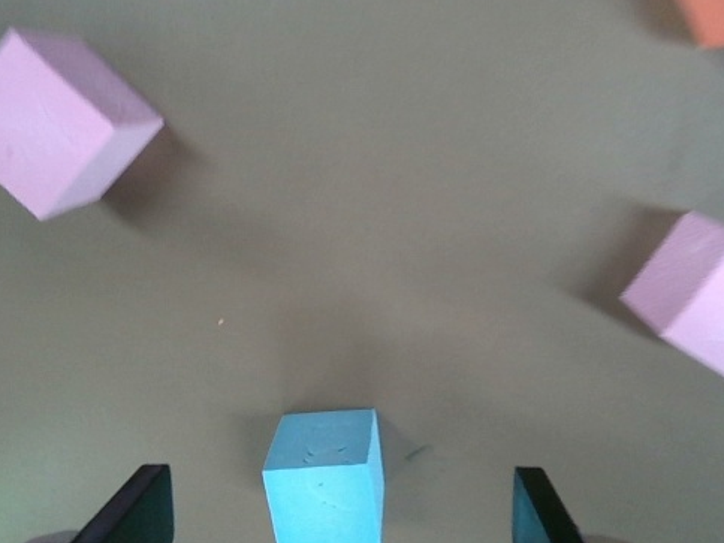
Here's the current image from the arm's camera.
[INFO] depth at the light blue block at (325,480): 32.2 cm
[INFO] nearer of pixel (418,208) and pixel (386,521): Pixel (418,208)
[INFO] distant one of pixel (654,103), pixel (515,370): Pixel (515,370)
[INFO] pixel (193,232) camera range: 34.5 cm
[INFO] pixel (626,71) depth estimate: 30.0 cm
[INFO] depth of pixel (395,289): 34.6 cm
